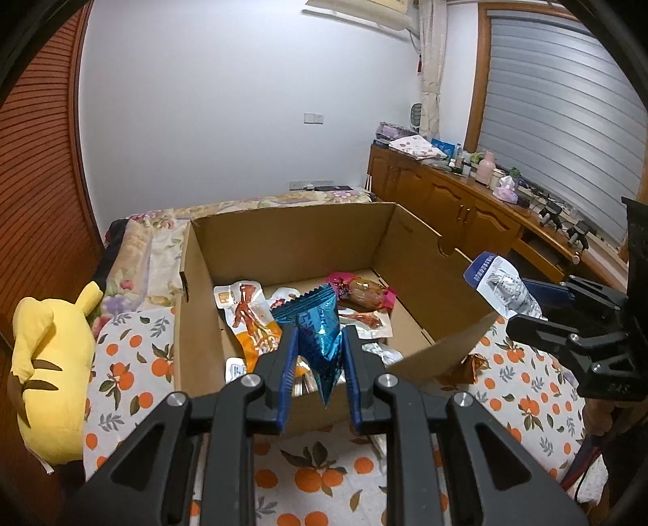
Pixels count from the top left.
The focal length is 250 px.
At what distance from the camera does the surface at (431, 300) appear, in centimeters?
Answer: approximately 31.9 cm
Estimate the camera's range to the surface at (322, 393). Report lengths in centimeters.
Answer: approximately 11.1 cm
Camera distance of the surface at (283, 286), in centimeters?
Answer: approximately 37.7 cm
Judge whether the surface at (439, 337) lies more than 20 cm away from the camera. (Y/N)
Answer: Y
